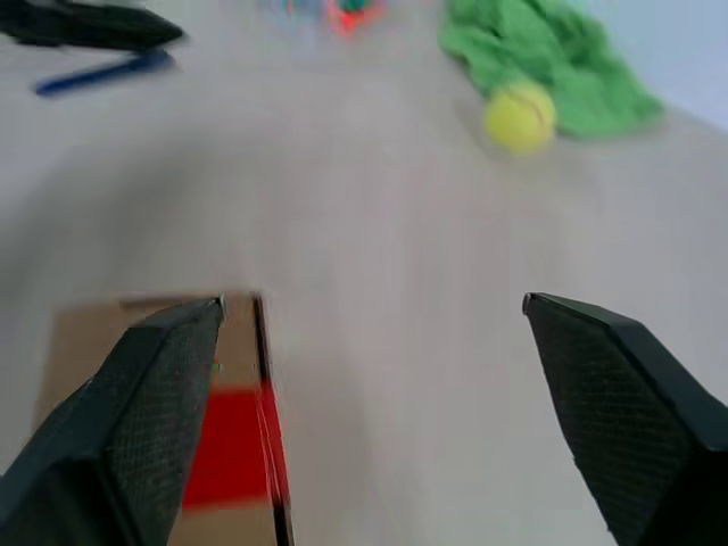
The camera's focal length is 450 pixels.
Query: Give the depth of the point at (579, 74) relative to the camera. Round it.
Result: The depth is 21 in.
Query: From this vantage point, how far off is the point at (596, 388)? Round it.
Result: Estimated at 3 in.
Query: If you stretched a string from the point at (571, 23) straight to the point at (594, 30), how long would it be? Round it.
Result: I get 1 in.
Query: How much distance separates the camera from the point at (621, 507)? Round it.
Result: About 3 in from the camera.
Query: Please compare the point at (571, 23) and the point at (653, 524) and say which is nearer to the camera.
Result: It's the point at (653, 524).
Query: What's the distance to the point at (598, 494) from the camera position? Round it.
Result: The point at (598, 494) sits about 3 in away.
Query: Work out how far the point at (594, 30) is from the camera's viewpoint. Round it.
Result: About 22 in.
